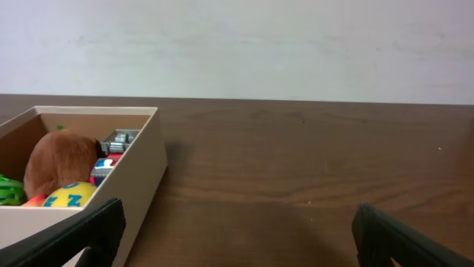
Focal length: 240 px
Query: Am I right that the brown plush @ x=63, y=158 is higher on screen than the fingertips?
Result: yes
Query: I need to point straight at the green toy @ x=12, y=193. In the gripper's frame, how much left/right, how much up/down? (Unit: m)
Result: 0.239m left, 0.094m down
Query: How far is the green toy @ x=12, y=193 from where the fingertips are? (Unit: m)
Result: 0.289m
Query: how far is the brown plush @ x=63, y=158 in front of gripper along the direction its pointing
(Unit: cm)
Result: 16.3cm
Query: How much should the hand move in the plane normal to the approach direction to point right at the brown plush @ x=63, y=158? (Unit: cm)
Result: 19.8cm left, 6.9cm down
